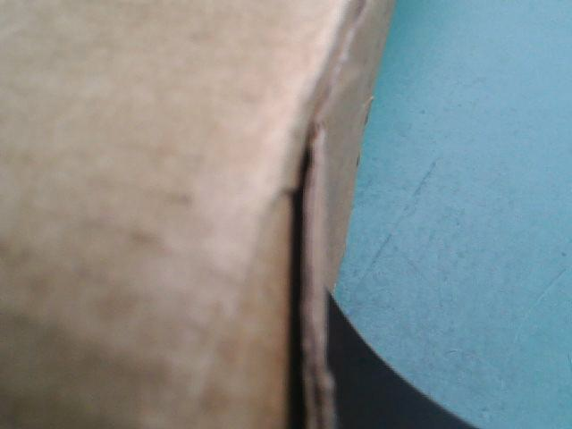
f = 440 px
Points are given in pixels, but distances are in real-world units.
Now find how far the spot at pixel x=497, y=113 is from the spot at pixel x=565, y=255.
I'd say 9.2 centimetres.
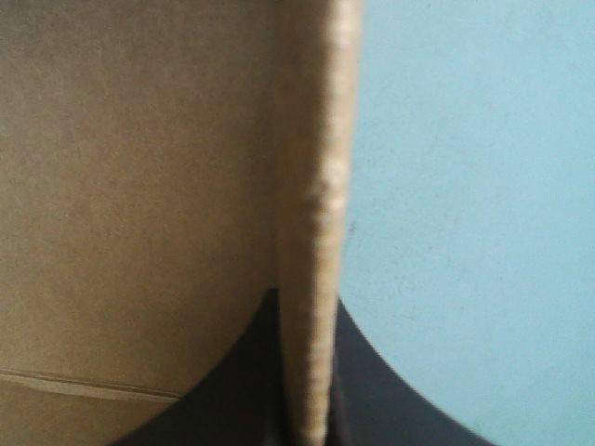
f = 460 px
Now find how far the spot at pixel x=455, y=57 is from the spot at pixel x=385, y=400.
I'd say 40.4 centimetres.
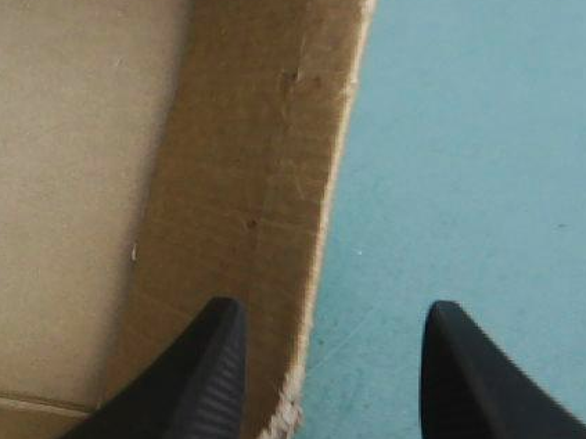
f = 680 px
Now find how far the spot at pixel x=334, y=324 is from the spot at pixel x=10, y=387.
I'd say 12.4 centimetres.
